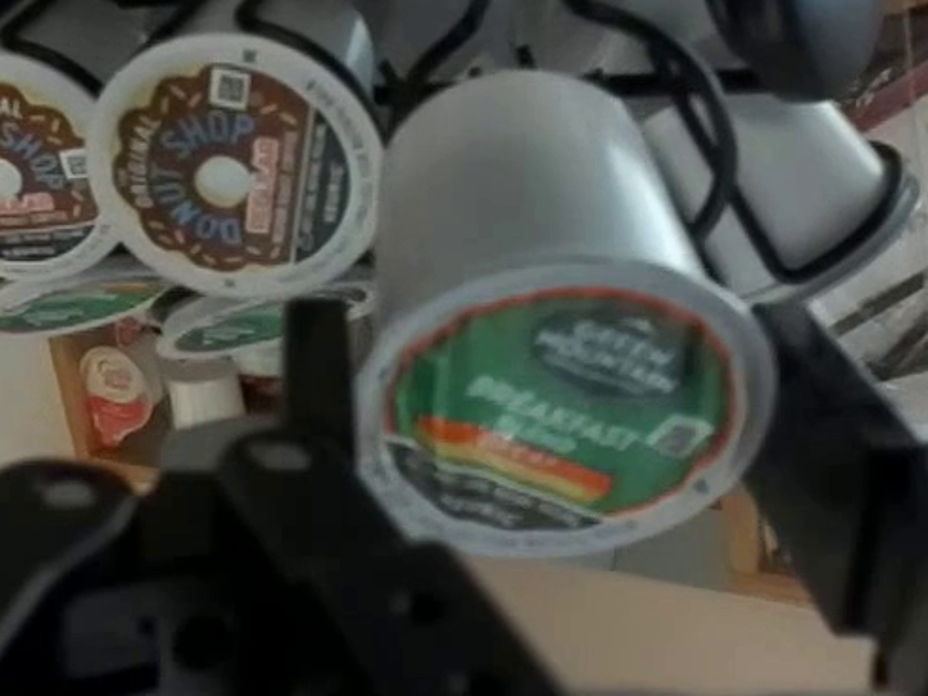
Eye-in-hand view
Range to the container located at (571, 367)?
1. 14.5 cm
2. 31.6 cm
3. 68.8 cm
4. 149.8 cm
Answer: 1
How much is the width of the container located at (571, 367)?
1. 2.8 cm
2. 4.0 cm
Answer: 2
